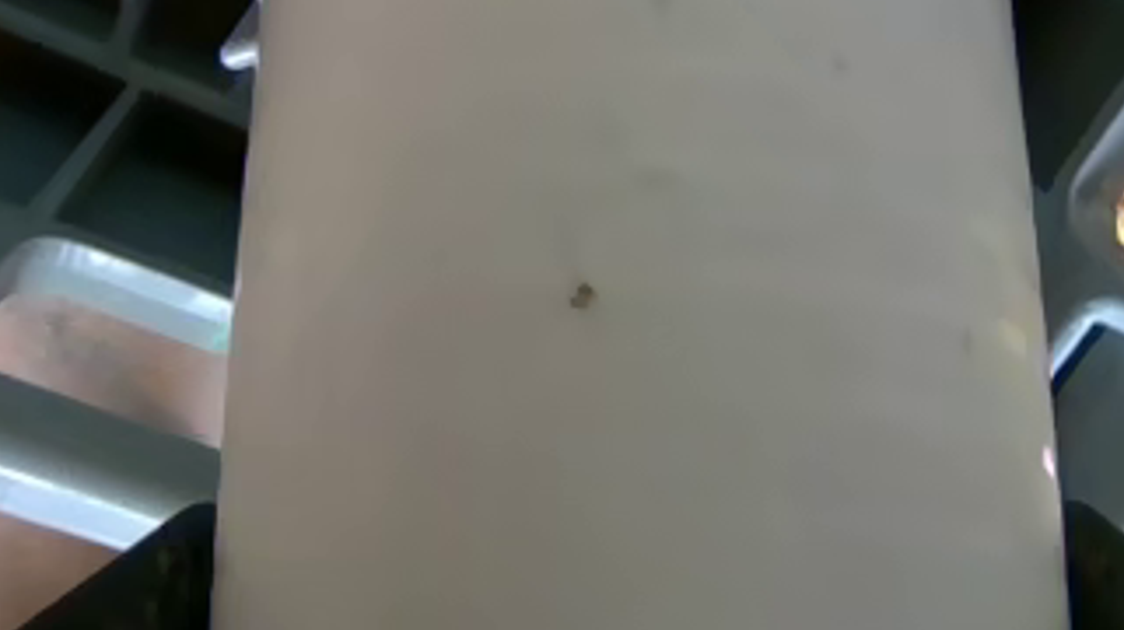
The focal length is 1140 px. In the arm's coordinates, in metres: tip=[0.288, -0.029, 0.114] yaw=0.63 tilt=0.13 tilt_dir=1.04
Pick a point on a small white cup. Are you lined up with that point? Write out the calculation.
Small white cup: pixel (642, 309)
Spot straight below the gripper: (529, 91)
Offset right in the picture: about 0.001 m
Offset up in the picture: about 0.034 m (measured parallel to the ground, though from here the point appears below the landing spot)
Picture right, in the arm's axes = (cos(yaw), sin(yaw)) = (cos(0.63), sin(0.63)) = (0.808, 0.589)
Picture up, in the arm's axes = (-sin(yaw), cos(yaw)) = (-0.589, 0.808)
Move = offset right * picture right + offset up * picture up = 0.001 * (0.808, 0.589) + 0.034 * (-0.589, 0.808) = (-0.019, 0.028) m
Goal = tip + move = (0.288, -0.029) + (-0.019, 0.028) = (0.269, -0.001) m
Length of the move = sqrt((-0.019)^2 + 0.028^2) = 0.034 m
Lined up (within 0.02 m)? 0.034 >= 0.02, so no
